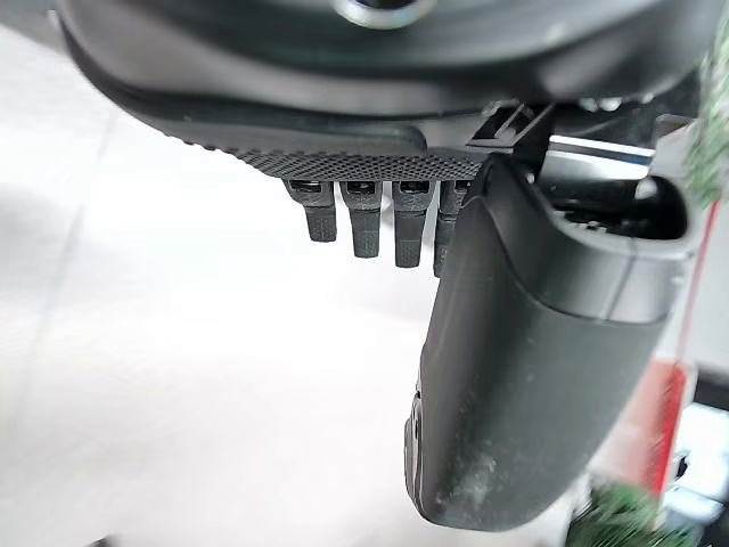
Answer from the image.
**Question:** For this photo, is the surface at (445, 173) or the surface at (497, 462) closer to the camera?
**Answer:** the surface at (497, 462)

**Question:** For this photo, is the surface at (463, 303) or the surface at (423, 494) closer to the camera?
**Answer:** the surface at (463, 303)

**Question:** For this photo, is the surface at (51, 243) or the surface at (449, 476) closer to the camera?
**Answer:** the surface at (449, 476)

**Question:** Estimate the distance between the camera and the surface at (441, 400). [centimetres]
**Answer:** roughly 7.3 cm

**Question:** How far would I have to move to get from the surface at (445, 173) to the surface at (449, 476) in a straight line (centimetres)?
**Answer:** roughly 7.1 cm

